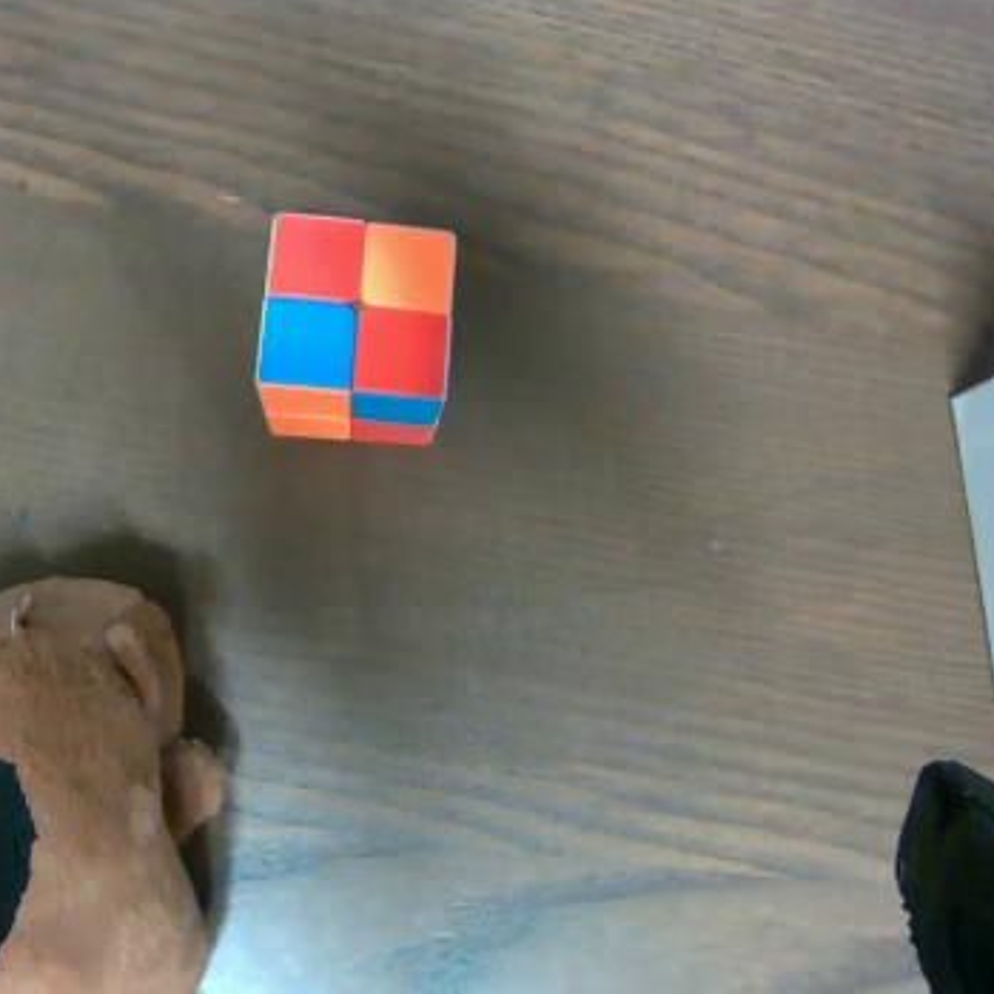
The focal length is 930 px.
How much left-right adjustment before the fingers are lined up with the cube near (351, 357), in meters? Estimate: 0.026m left.
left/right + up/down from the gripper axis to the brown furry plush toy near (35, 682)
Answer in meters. It's 0.088m left and 0.052m down in the gripper's frame.
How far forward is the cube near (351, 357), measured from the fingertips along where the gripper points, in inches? Still 6.3in.
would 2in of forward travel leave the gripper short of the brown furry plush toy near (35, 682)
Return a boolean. true
